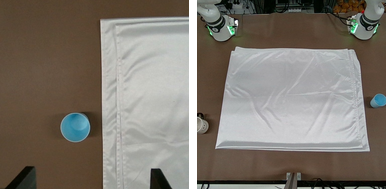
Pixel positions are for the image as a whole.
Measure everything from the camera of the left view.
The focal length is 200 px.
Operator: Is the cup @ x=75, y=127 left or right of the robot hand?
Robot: left
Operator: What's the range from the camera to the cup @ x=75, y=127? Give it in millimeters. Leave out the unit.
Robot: 588
